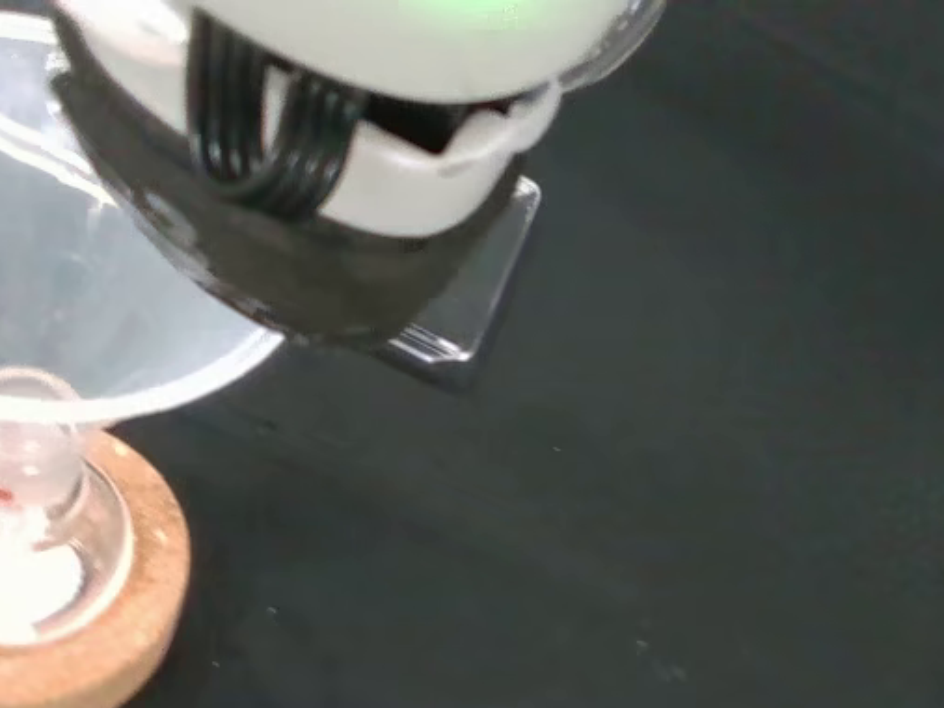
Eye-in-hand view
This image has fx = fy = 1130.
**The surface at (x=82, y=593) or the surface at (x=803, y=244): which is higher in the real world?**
the surface at (x=82, y=593)

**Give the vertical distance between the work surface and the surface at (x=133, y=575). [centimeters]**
2.7 cm

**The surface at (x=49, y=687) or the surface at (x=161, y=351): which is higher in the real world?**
the surface at (x=161, y=351)

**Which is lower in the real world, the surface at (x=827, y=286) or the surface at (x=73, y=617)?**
the surface at (x=827, y=286)

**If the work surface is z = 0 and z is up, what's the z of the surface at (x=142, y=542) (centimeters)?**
2.8 cm

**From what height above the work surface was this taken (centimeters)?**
31.3 cm

